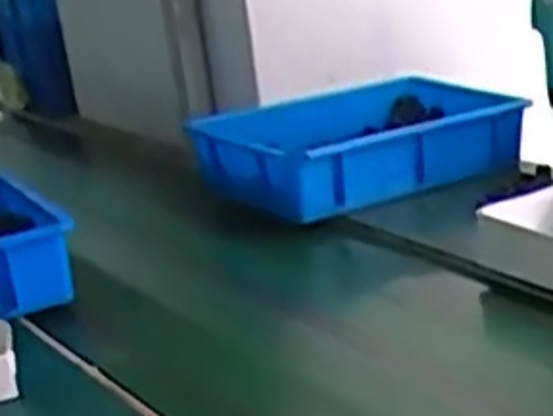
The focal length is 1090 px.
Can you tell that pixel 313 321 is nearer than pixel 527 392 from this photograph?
No

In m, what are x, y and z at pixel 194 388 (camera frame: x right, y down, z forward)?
(-0.104, 0.230, 1.398)

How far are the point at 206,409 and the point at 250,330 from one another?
11.3 centimetres

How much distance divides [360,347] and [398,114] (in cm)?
45.8

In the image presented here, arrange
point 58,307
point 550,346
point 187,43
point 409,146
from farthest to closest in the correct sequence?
point 187,43
point 409,146
point 58,307
point 550,346

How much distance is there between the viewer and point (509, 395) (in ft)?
3.89

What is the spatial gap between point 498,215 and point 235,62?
0.76 meters

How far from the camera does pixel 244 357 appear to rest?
137.5 cm

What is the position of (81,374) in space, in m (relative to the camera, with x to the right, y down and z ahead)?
(-0.175, 0.151, 0.999)

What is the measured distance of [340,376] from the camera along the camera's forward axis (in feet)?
4.38

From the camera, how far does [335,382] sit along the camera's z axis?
1.34 meters

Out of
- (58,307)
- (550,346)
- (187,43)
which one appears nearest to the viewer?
(550,346)

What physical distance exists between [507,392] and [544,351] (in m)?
0.08

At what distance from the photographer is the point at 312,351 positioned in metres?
1.35

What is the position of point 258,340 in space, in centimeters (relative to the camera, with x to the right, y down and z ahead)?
(-2.3, 16.8, 138.4)

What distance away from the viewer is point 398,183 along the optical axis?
4.597ft

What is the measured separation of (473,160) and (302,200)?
281mm

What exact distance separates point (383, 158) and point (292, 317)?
9.06 inches

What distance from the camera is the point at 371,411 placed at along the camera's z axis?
1305 mm

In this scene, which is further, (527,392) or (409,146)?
(409,146)

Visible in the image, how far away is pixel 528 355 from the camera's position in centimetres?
114.8

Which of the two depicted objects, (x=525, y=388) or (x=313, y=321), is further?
(x=313, y=321)

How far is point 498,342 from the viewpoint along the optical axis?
116.3 cm
